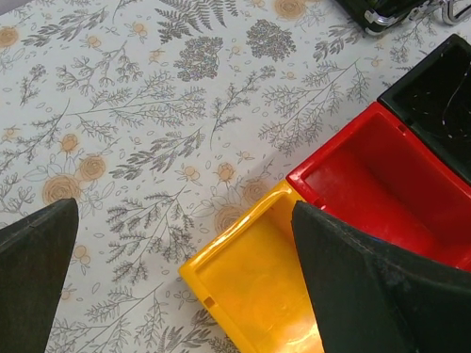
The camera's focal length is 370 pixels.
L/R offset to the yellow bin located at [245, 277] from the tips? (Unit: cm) Right by 5.7 centimetres.
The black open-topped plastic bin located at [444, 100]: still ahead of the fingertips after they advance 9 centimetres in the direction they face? Yes.
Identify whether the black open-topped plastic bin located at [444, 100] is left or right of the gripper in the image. Right.
